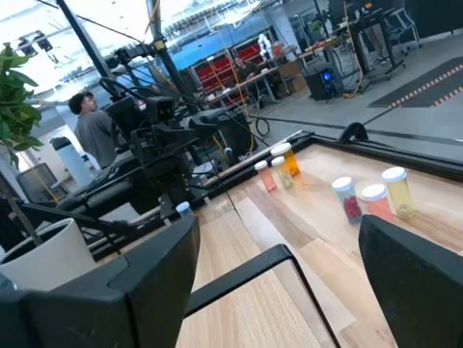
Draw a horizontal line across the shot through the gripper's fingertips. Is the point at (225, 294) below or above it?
Below
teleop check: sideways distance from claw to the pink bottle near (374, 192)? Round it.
0.13 m right
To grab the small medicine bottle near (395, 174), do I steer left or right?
Right
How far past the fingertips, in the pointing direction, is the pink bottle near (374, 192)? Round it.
0.24 m
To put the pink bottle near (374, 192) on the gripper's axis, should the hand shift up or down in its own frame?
Down
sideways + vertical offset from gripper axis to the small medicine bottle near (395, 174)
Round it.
0.17 m right / 0.08 m down
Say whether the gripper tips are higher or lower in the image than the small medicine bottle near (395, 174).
Lower
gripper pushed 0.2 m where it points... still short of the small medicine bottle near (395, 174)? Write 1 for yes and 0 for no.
1
